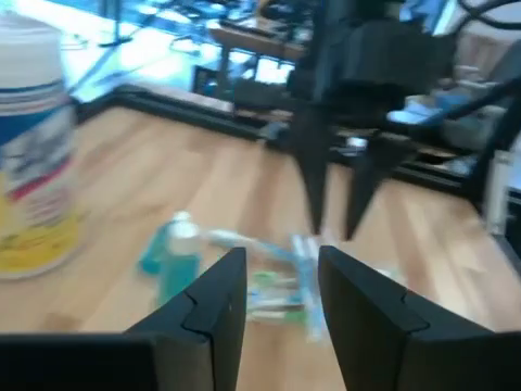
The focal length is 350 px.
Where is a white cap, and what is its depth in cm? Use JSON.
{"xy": [185, 237], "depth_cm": 28.8}
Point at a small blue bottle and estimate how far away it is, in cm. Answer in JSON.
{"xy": [180, 260], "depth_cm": 29.9}
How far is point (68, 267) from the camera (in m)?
0.35
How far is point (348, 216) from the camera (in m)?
0.25
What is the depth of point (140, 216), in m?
0.43
